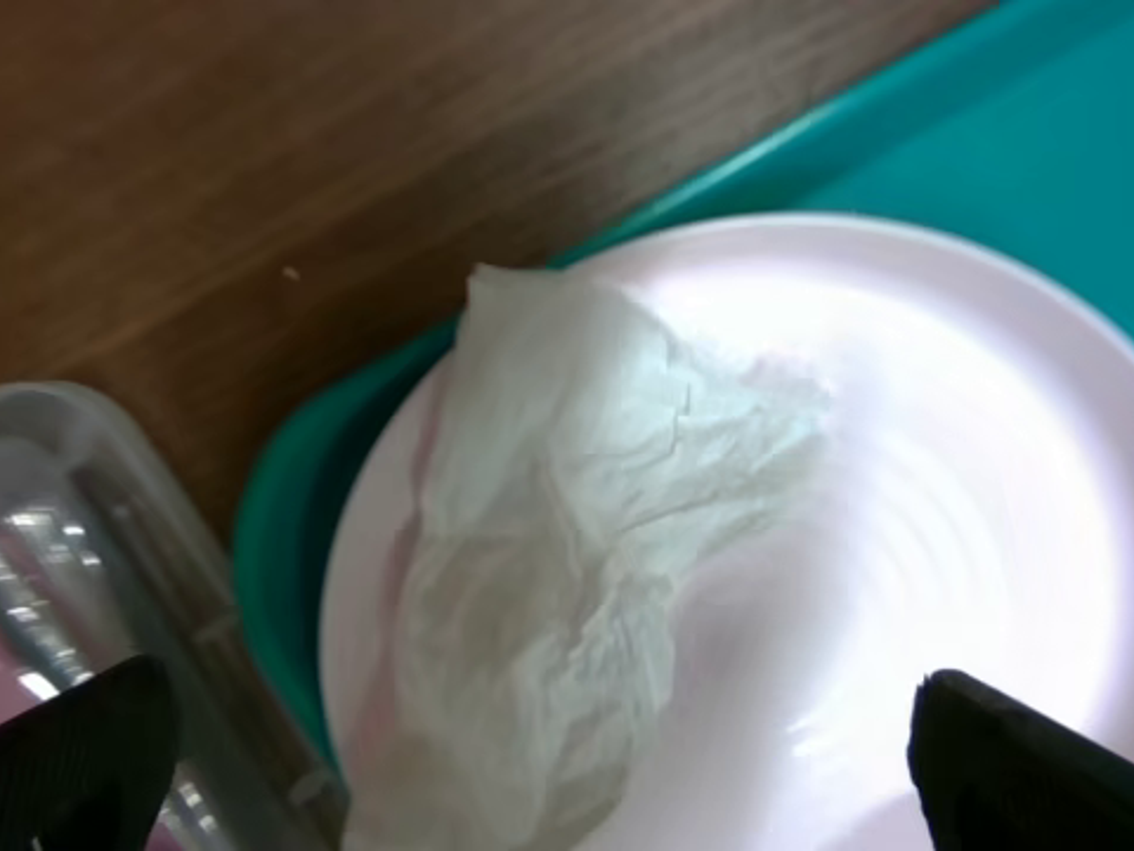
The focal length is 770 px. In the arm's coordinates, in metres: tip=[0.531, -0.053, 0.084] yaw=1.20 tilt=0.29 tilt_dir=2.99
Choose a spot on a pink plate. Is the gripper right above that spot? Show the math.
Pink plate: at (1009, 544)
Going straight down, the gripper lands at: (564, 538)
Error right in the picture ≈ 0.097 m
Error up in the picture ≈ -0.004 m
Picture right, in the arm's axes = (cos(yaw), sin(yaw)) = (cos(1.20), sin(1.20)) = (0.362, 0.932)
Picture up, in the arm's axes = (-sin(yaw), cos(yaw)) = (-0.932, 0.362)
Move = error right · picture right + error up · picture up = 0.097 · (0.362, 0.932) + (-0.004) · (-0.932, 0.362) = (0.039, 0.089) m
New position = tip + move = (0.531, -0.053) + (0.039, 0.089) = (0.570, 0.036) m
Distance to move = √(0.039² + 0.089²) = 0.097 m
Lined up (within 0.02 m)? 0.097 ≥ 0.02, so no
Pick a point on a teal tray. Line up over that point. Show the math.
Teal tray: at (1078, 133)
Going straight down, the gripper lands at: (564, 538)
Error right in the picture ≈ 0.104 m
Error up in the picture ≈ 0.083 m
Picture right, in the arm's axes = (cos(yaw), sin(yaw)) = (cos(1.20), sin(1.20)) = (0.362, 0.932)
Picture up, in the arm's axes = (-sin(yaw), cos(yaw)) = (-0.932, 0.362)
Move = error right · picture right + error up · picture up = 0.104 · (0.362, 0.932) + 0.083 · (-0.932, 0.362) = (-0.040, 0.127) m
New position = tip + move = (0.531, -0.053) + (-0.040, 0.127) = (0.491, 0.074) m
Distance to move = √((-0.040)² + 0.127²) = 0.133 m
Lined up to begin with (within 0.02 m)? 0.133 ≥ 0.02, so no
